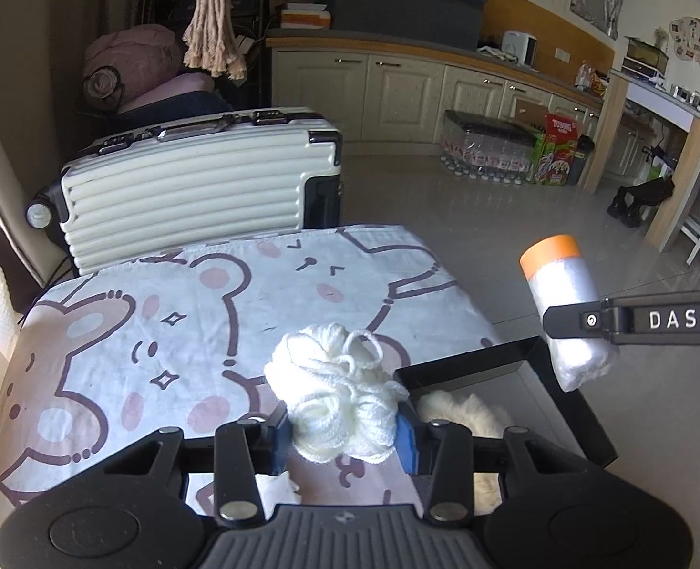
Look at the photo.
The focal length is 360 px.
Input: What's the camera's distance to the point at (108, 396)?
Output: I'd say 33.9cm.
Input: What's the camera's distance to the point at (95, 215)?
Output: I'd say 45.5cm.
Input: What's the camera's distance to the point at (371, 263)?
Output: I'd say 56.8cm.
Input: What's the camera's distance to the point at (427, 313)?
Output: I'd say 49.0cm.
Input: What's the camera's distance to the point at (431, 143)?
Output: I'd say 151.9cm.
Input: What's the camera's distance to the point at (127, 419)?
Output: I'd say 32.1cm.
